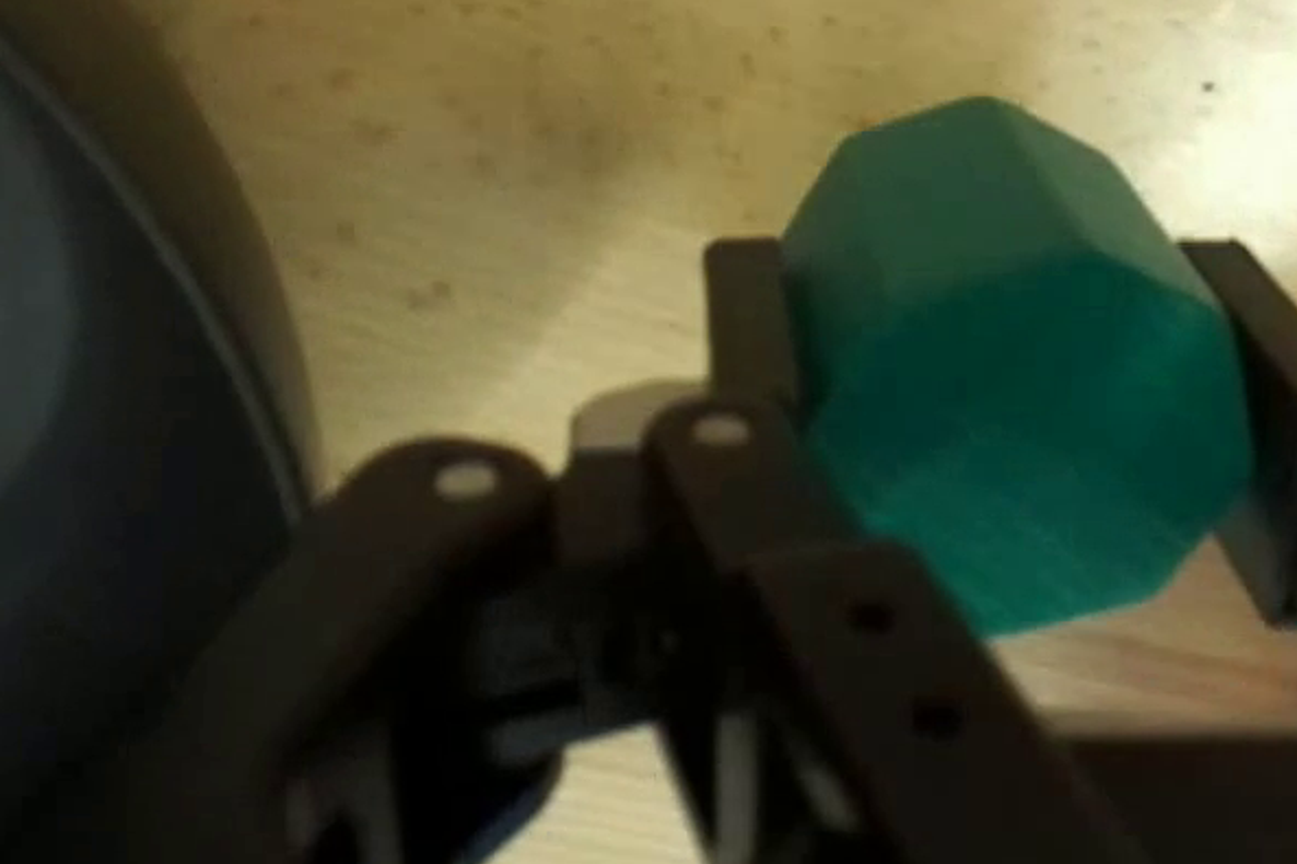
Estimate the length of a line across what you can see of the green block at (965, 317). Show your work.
True size ≈ 5.4 cm
Endpoints: (833, 153), (1174, 575)
Size in the image = √((1174 - 833)² + (575 - 153)²) = 543 px
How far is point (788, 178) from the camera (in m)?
0.189
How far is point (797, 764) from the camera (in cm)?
8.9
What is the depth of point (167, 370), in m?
0.185
